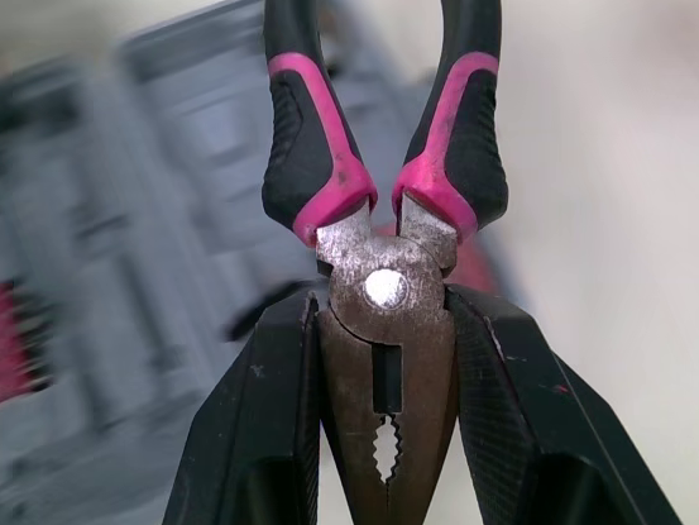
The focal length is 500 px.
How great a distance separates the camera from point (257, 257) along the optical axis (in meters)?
0.215

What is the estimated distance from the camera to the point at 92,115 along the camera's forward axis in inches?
8.69

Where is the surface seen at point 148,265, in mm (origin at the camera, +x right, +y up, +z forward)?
(-85, -1, 204)

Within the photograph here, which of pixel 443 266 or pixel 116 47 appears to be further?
pixel 116 47

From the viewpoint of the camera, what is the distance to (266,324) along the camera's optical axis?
0.079 meters

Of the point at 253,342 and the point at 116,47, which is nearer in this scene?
the point at 253,342

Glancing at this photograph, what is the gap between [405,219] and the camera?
9.2cm

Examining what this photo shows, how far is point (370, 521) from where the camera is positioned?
0.084 metres

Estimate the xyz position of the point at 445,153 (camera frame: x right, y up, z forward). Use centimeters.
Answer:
(1.7, 2.0, 9.1)

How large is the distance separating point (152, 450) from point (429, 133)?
167 mm

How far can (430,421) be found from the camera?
0.084 metres

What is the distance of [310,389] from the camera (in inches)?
2.72

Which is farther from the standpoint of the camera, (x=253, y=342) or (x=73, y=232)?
(x=73, y=232)

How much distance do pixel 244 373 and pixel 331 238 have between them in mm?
31

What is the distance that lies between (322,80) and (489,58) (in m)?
0.033

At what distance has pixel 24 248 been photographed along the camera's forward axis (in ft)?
0.692

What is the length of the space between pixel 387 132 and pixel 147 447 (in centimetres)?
17.2

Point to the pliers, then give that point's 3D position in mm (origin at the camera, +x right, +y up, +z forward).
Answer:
(386, 287), at (6, -4, 87)
